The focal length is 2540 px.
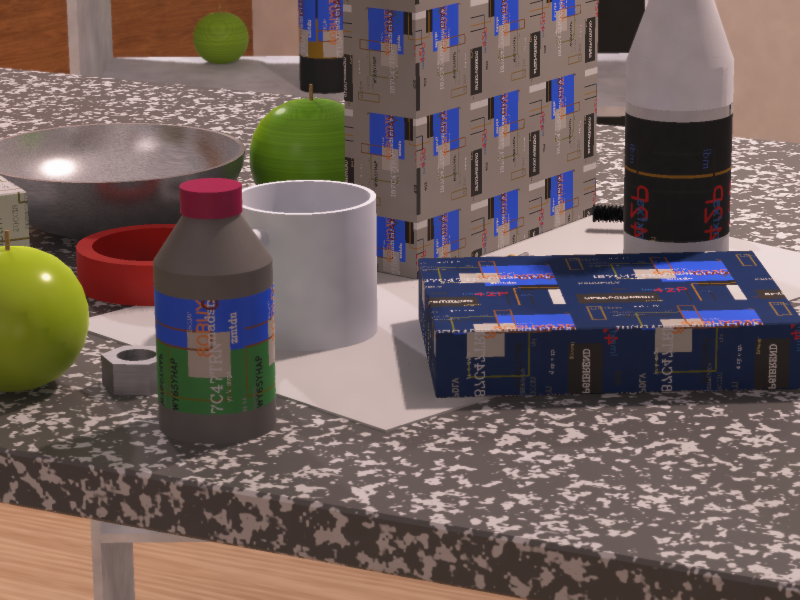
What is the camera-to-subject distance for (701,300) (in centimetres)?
132.7

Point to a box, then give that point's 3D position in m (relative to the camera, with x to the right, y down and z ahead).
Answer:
[606,324], at (0.104, 0.012, 1.287)

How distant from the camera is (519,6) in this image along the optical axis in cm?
153.9

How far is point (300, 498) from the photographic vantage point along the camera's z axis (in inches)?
45.49

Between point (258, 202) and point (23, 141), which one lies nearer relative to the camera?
point (258, 202)

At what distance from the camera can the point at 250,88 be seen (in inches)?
113.77

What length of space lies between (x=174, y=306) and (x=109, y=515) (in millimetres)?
104

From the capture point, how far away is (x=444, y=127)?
1.497m

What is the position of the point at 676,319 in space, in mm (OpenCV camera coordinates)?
(141, 10, 1294)

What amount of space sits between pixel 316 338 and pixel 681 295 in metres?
0.196

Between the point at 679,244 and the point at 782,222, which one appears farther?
the point at 782,222

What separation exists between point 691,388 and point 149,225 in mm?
394

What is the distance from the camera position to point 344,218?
135.4cm

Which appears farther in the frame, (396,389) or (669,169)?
(669,169)

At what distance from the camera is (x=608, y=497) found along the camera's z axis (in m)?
1.153

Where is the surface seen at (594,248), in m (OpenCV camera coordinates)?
(0.120, -0.032, 1.565)

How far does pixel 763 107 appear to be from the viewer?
475.7 cm

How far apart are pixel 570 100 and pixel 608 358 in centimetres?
35.1

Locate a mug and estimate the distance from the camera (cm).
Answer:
[318,260], 135.4 cm
